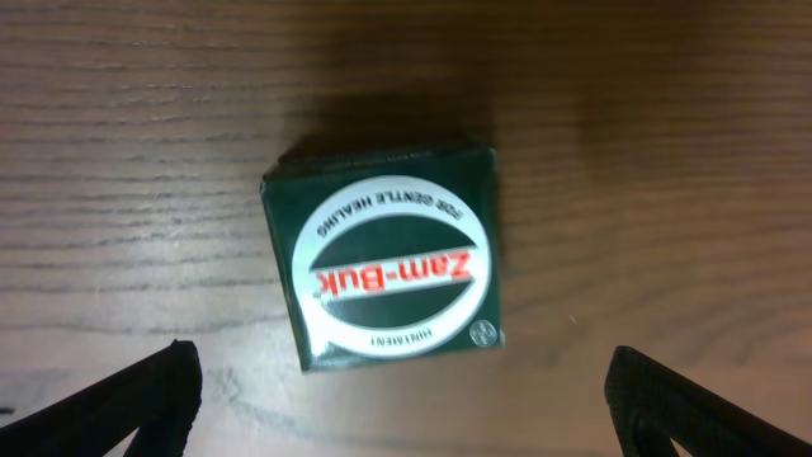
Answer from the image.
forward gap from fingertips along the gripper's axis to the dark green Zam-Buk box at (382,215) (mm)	29
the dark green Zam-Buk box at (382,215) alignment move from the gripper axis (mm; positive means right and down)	(-5, -28)
